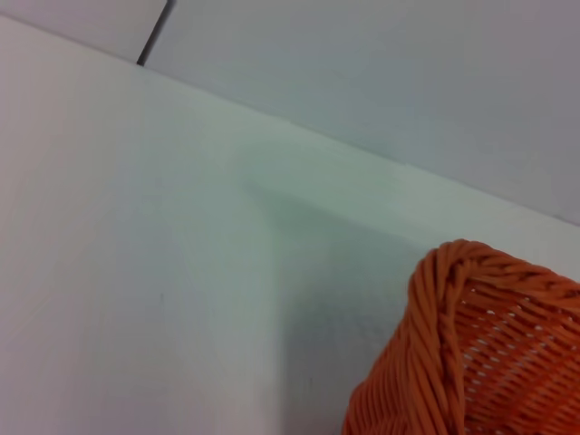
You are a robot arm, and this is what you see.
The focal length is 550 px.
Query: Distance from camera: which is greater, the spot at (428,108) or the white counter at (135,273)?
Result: The spot at (428,108).
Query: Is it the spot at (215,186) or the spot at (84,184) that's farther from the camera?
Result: The spot at (215,186).
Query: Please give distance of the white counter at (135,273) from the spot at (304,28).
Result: 0.160 meters.
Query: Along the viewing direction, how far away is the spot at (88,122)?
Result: 0.270 meters.
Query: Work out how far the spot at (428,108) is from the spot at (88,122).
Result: 0.214 meters.
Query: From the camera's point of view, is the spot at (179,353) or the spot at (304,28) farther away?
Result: The spot at (304,28).
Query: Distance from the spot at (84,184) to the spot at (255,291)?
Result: 0.093 meters.
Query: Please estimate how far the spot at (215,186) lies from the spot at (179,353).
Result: 0.099 meters.
